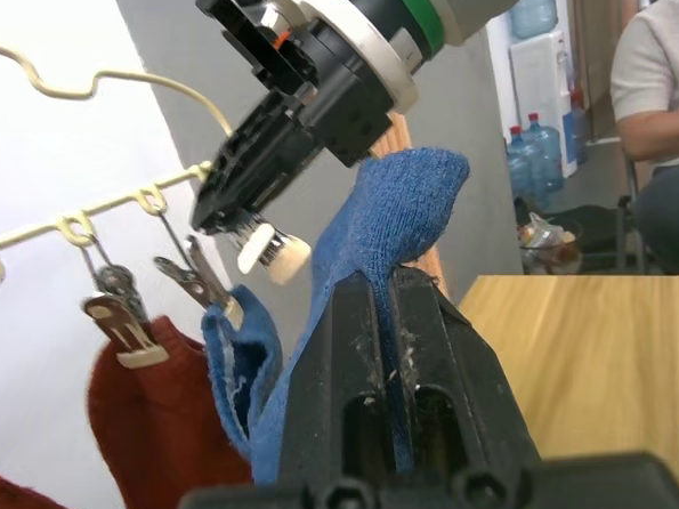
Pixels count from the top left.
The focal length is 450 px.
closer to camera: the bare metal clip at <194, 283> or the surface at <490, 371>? surface at <490, 371>
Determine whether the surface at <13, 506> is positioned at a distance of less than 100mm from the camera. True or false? false
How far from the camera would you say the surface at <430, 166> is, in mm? 95
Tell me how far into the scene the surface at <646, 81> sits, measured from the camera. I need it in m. 0.876
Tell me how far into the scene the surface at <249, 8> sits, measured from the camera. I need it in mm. 175
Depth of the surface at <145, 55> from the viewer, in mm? 897
